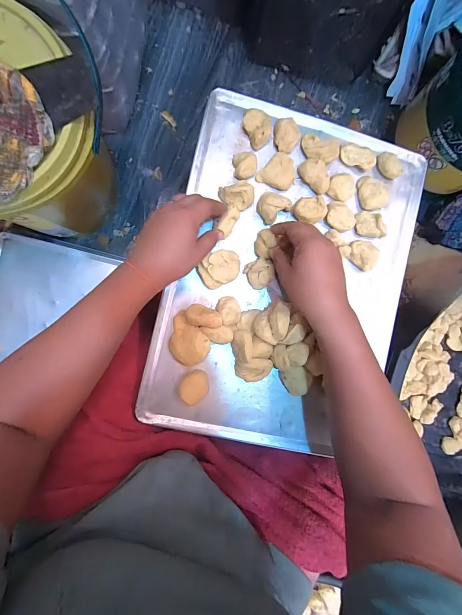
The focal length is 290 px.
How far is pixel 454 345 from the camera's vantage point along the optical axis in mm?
770

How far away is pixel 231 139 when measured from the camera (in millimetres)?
387

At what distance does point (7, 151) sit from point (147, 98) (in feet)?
1.440

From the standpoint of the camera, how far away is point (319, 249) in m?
0.315

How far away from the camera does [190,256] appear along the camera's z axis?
0.317 m

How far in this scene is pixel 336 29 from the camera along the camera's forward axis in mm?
605

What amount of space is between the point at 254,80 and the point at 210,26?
158 millimetres

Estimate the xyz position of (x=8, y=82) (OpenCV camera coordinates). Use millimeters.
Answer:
(-284, -287, 367)

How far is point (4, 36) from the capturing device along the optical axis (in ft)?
1.217

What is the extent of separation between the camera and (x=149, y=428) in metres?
0.377

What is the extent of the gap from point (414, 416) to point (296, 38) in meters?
0.952

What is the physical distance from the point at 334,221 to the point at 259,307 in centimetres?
15.7

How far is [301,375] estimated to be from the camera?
1.253ft

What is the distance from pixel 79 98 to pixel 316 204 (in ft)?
1.119

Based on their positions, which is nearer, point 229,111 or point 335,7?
point 229,111

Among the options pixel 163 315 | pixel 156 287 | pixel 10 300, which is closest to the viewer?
pixel 156 287

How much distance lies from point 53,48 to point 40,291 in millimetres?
453

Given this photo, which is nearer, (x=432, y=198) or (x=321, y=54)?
(x=321, y=54)

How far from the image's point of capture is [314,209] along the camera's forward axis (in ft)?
1.268

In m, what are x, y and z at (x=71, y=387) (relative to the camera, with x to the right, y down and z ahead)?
(-0.162, 0.081, 0.291)

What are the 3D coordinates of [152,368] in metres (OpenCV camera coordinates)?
(-0.103, 0.081, 0.376)

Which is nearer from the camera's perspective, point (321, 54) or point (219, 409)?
point (219, 409)

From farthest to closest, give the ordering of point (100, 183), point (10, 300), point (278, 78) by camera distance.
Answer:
1. point (278, 78)
2. point (10, 300)
3. point (100, 183)
